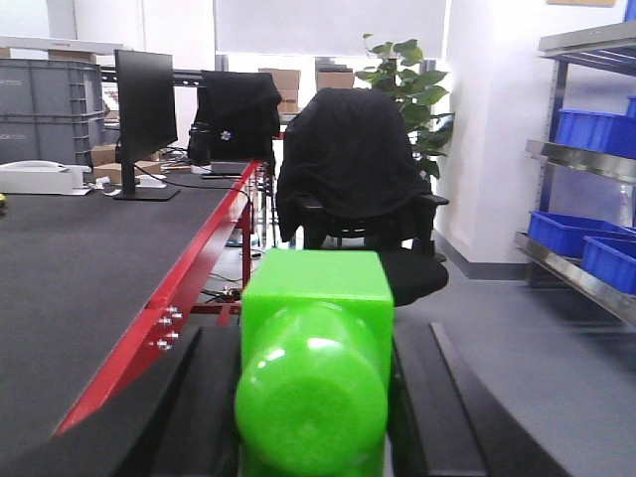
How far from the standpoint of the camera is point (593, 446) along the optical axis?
6.494 ft

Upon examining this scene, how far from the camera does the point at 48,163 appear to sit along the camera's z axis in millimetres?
1718

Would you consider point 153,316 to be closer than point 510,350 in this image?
Yes

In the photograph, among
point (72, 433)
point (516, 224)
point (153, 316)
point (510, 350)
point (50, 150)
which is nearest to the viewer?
point (72, 433)

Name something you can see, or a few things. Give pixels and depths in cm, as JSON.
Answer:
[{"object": "green block", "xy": [313, 328], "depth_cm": 9.0}, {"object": "monitor", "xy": [143, 99], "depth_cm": 177.7}, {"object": "red bench", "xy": [80, 259], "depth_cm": 105.3}]

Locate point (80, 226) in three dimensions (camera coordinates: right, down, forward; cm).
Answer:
(-59.2, 2.7, 130.6)

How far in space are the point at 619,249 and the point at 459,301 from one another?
1001 millimetres

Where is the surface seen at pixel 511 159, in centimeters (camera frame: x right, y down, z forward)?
(145.3, -39.8, 347.1)

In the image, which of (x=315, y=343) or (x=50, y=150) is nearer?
(x=315, y=343)

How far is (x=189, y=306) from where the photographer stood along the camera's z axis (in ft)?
3.545

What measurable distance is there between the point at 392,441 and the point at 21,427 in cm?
59.0

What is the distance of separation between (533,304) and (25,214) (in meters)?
3.030

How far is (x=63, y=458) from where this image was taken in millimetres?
69

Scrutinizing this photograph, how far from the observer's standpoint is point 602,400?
227.2cm

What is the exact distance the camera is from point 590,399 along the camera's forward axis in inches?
89.66

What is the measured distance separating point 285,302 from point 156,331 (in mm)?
781

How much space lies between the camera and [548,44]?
9.703 ft

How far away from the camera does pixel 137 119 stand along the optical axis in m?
1.707
